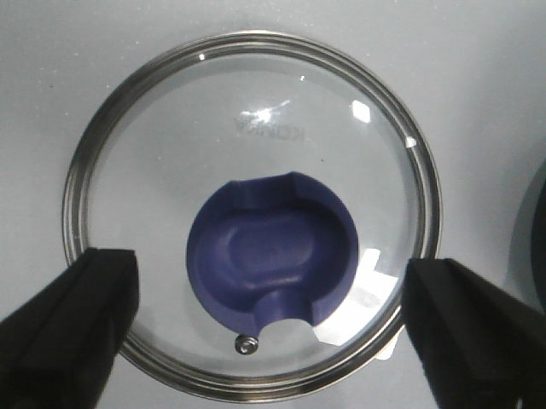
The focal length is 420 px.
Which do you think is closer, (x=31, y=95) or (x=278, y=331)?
(x=31, y=95)

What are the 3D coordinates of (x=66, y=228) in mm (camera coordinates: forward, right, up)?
(195, -96, -20)

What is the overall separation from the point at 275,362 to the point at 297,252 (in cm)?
8.7

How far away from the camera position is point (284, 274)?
0.155 metres

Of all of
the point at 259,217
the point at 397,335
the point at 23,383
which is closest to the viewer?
the point at 23,383

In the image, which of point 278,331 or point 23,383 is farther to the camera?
point 278,331

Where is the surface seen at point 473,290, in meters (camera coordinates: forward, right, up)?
(0.088, 0.042, -0.022)

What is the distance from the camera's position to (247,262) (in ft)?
0.503

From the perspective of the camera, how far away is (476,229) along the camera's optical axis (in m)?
0.217

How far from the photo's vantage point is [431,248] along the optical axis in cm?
20.9

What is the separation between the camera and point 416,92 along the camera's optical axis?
0.207 meters

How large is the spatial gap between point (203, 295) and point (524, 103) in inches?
7.21

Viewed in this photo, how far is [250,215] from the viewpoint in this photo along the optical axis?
152 millimetres

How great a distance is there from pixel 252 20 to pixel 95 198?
111 millimetres

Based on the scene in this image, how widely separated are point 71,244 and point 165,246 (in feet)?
0.137

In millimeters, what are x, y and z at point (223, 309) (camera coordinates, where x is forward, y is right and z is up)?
(146, -17, -43)

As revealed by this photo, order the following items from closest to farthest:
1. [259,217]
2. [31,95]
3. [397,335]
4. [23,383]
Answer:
[23,383], [259,217], [31,95], [397,335]

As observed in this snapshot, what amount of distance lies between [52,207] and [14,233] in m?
0.021

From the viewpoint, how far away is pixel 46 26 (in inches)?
7.37

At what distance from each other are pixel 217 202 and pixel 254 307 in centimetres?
4.0

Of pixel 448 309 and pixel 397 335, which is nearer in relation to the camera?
pixel 448 309

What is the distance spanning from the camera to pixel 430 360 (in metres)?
0.087

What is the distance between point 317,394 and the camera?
216 mm
